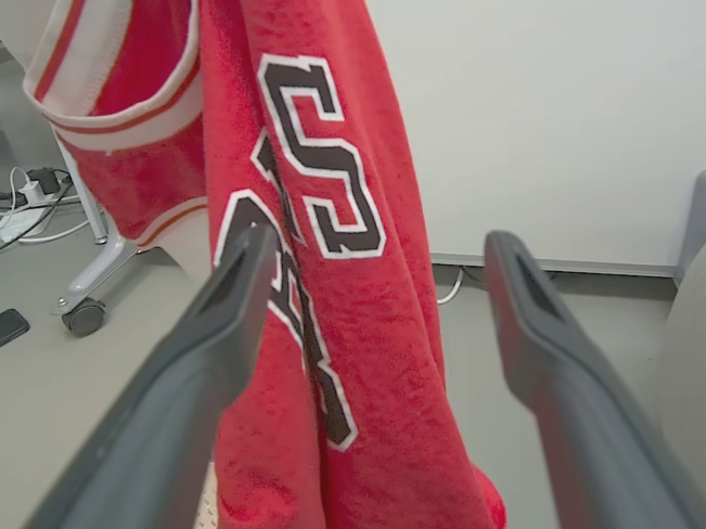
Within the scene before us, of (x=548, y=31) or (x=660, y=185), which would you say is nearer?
(x=548, y=31)

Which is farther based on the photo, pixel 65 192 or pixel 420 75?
pixel 65 192

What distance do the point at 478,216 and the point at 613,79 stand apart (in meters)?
0.264

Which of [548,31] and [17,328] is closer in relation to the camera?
[548,31]

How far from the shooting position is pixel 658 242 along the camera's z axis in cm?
73.0

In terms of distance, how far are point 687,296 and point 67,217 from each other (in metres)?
1.276

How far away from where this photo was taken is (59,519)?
2.37 inches

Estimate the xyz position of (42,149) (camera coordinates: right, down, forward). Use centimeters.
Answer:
(-97.7, -36.5, 168.1)

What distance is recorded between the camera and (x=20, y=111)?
2035 millimetres

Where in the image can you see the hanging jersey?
(313,210)

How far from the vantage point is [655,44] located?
0.581 meters

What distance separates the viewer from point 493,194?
75.5 cm

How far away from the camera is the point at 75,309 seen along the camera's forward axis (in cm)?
88.2

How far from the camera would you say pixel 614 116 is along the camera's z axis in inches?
25.30

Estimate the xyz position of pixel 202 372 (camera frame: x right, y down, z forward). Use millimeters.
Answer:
(-22, 15, 79)

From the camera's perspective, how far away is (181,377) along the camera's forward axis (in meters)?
0.076

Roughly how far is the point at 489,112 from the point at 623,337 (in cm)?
38.3

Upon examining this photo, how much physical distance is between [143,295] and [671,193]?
0.873 metres
